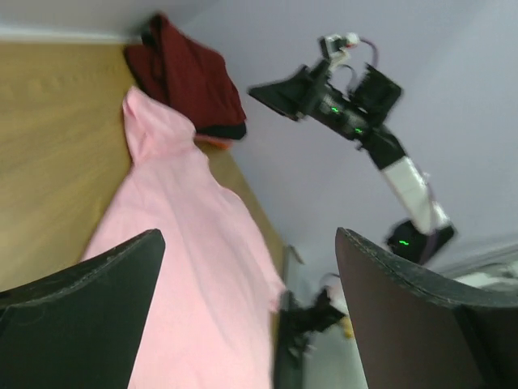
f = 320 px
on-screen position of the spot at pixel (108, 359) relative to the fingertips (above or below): below
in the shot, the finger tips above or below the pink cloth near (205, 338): above
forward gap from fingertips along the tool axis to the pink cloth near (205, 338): 2 inches
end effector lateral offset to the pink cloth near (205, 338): 3 inches to the left
